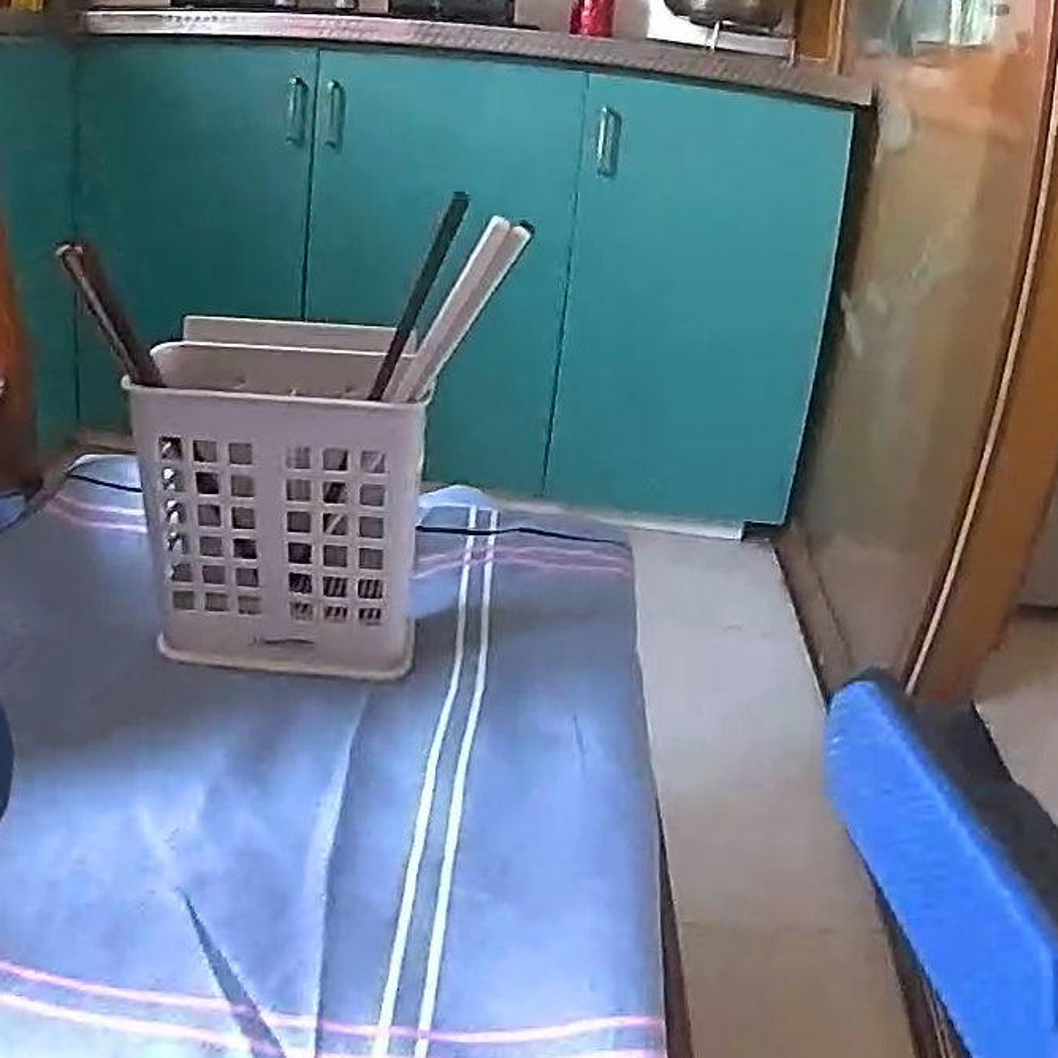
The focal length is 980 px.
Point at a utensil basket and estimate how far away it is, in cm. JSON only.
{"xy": [277, 483], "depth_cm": 45.4}
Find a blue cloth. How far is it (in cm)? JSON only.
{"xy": [285, 970], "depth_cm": 30.4}
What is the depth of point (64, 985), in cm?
28.6
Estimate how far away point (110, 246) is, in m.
1.606
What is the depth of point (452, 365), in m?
1.587
